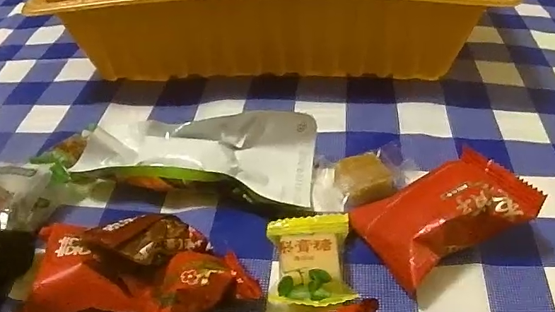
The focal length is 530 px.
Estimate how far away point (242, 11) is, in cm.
26.1
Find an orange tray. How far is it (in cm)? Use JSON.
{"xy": [291, 20], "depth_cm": 26.7}
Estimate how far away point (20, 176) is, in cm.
21.7
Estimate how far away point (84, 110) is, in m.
0.288
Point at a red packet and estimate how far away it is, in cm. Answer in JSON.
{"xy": [464, 202], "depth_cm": 18.8}
